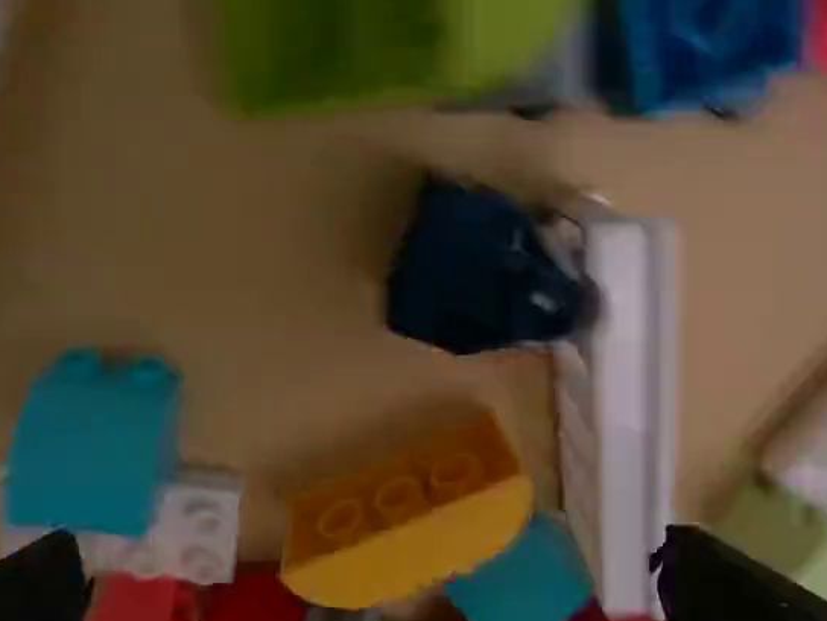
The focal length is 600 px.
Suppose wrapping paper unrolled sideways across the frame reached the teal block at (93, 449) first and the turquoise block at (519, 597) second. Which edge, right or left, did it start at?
Left
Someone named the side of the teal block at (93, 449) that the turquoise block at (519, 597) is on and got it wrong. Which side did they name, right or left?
Left
